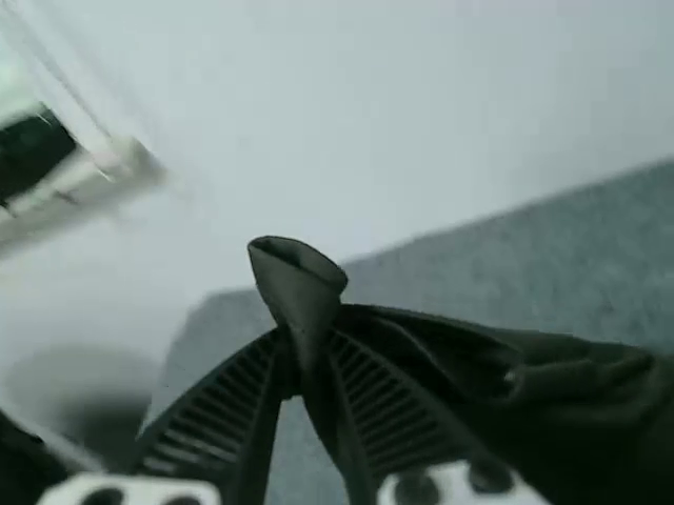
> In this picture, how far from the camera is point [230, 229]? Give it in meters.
about 0.642 meters
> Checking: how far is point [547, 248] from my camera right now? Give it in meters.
about 0.500 meters
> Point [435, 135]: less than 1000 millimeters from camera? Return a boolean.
true
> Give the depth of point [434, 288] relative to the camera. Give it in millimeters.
about 533 millimeters
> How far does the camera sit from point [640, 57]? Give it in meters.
about 0.458 meters
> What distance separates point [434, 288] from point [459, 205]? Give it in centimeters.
about 11.9 centimeters
